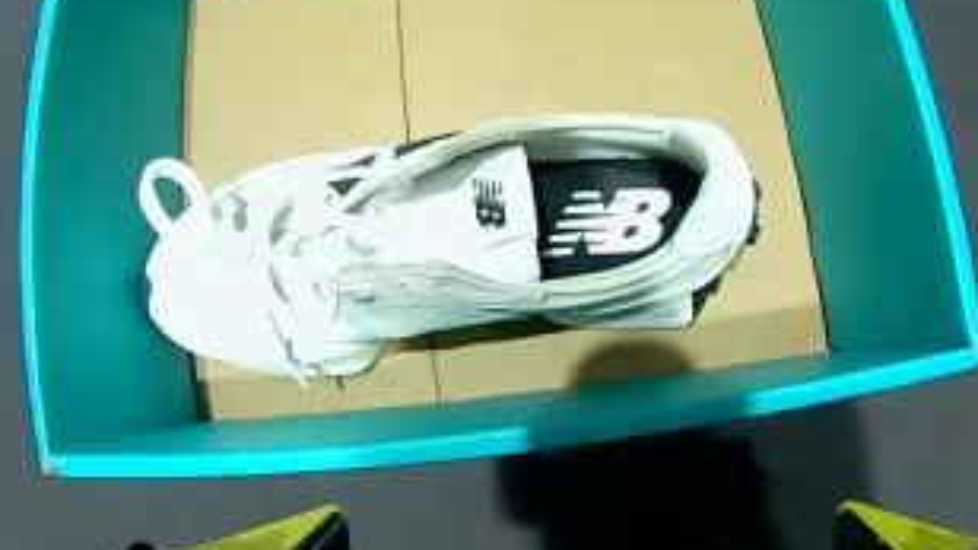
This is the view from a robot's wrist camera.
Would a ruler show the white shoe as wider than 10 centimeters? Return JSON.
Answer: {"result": false}
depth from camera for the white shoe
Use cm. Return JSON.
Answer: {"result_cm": 25.1}
